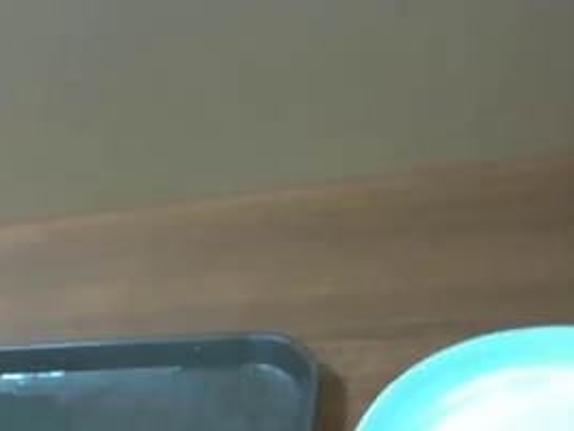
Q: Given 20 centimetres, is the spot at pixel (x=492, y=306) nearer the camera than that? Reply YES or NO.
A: NO.
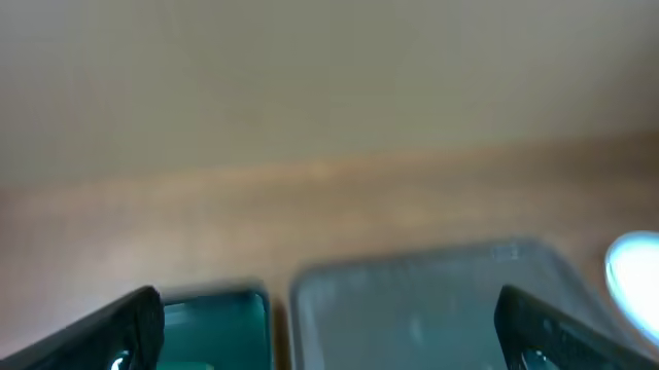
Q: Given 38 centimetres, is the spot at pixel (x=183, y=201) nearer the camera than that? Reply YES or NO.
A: NO.
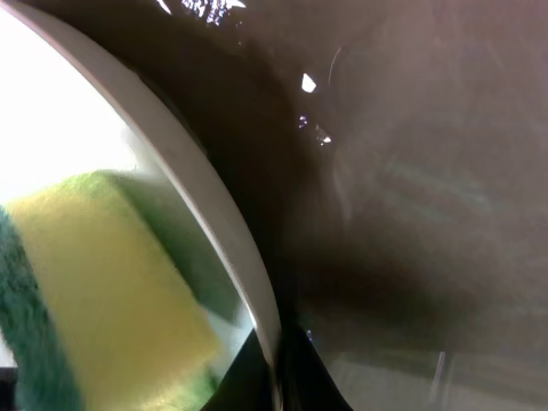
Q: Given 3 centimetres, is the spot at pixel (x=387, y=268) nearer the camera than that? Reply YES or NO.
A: NO.
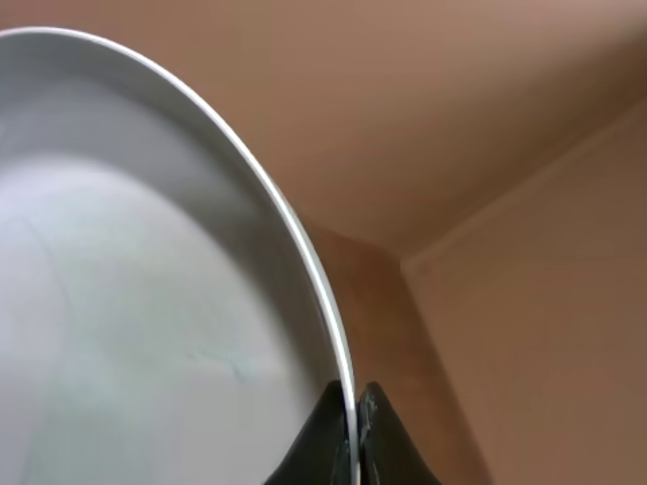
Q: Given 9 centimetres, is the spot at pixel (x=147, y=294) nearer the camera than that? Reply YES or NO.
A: NO.
